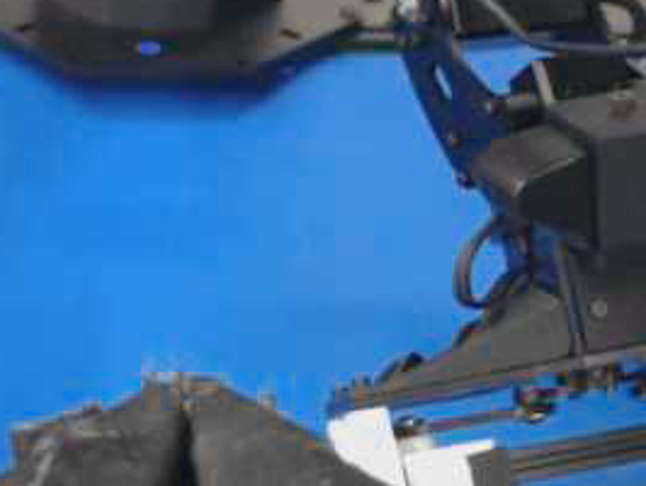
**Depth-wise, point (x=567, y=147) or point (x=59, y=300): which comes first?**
point (x=567, y=147)

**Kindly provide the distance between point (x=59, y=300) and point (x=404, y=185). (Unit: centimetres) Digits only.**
17.1

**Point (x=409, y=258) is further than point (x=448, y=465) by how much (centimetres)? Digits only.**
24.8

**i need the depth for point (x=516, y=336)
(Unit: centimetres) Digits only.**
40.6

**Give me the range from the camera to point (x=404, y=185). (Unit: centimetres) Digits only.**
69.7

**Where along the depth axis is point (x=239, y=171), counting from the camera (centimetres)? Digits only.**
69.5

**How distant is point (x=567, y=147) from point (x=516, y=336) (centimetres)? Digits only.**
5.1

